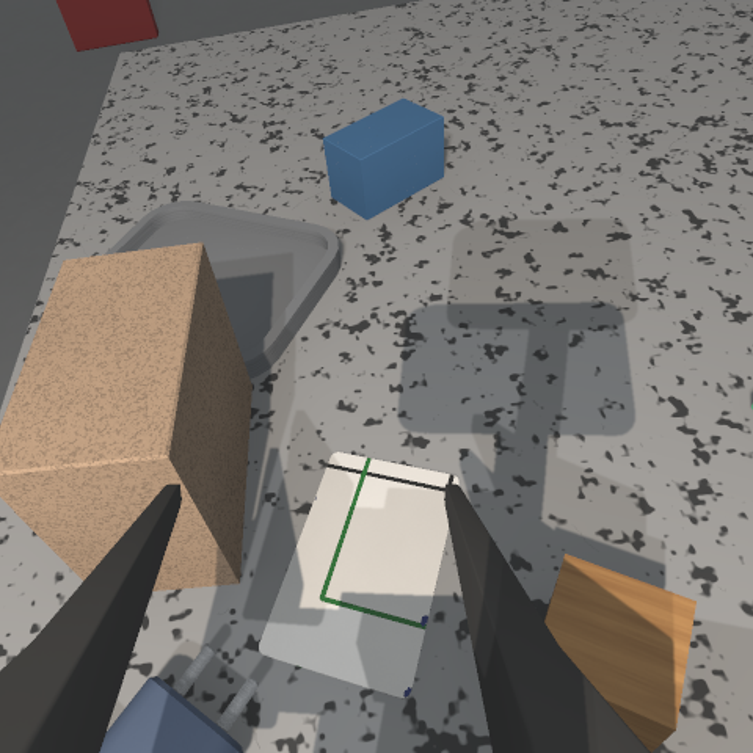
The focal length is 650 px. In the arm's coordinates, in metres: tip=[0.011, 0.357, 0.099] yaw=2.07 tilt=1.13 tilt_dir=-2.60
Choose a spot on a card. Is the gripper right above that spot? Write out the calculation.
Card: at (363, 574)
Where the gripper would land if it went straight down: (344, 603)
Gap right in the picture ≈ 0.008 m
Gap up in the picture ≈ 0.010 m
Picture right, in the arm's axes = (cos(yaw), sin(yaw)) = (cos(2.07), sin(2.07)) = (-0.479, 0.878)
Picture up, in the arm's axes = (-sin(yaw), cos(yaw)) = (-0.878, -0.479)
Move = gap right × picture right + gap up × picture up = 0.008 × (-0.479, 0.878) + 0.010 × (-0.878, -0.479) = (-0.013, 0.002) m
Goal = tip + move = (0.011, 0.357) + (-0.013, 0.002) = (-0.002, 0.359) m
Distance to move = √((-0.013)² + 0.002²) = 0.013 m
Lined up (within 0.02 m)? 0.013 < 0.02, so yes
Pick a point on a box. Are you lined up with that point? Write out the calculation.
Box: at (130, 414)
Where the gripper would land if it went straight down: (344, 603)
Gap right in the picture ≈ -0.053 m
Gap up in the picture ≈ 0.024 m
Picture right, in the arm's axes = (cos(yaw), sin(yaw)) = (cos(2.07), sin(2.07)) = (-0.479, 0.878)
Picture up, in the arm's axes = (-sin(yaw), cos(yaw)) = (-0.878, -0.479)
Move = gap right × picture right + gap up × picture up = -0.053 × (-0.479, 0.878) + 0.024 × (-0.878, -0.479) = (0.004, -0.058) m
Goal = tip + move = (0.011, 0.357) + (0.004, -0.058) = (0.015, 0.299) m
Distance to move = √(0.004² + (-0.058)²) = 0.058 m
Lined up (within 0.02 m)? 0.058 ≥ 0.02, so no
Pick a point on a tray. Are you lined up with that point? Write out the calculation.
Tray: at (250, 269)
Where the gripper would land if it went straight down: (344, 603)
Gap right in the picture ≈ -0.051 m
Gap up in the picture ≈ 0.190 m
Picture right, in the arm's axes = (cos(yaw), sin(yaw)) = (cos(2.07), sin(2.07)) = (-0.479, 0.878)
Picture up, in the arm's axes = (-sin(yaw), cos(yaw)) = (-0.878, -0.479)
Move = gap right × picture right + gap up × picture up = -0.051 × (-0.479, 0.878) + 0.190 × (-0.878, -0.479) = (-0.142, -0.136) m
Goal = tip + move = (0.011, 0.357) + (-0.142, -0.136) = (-0.131, 0.221) m
Distance to move = √((-0.142)² + (-0.136)²) = 0.197 m
Lined up (within 0.02 m)? 0.197 ≥ 0.02, so no
